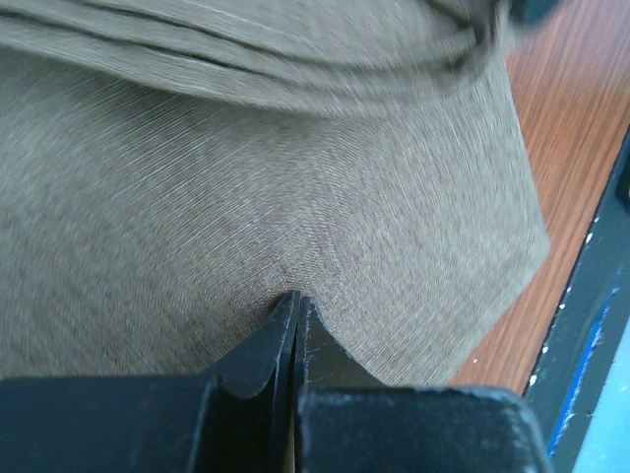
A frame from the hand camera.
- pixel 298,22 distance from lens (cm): 13.0
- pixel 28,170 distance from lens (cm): 10.4
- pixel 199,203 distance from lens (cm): 12.7
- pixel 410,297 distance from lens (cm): 17.7
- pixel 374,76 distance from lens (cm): 14.6
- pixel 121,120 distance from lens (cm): 11.4
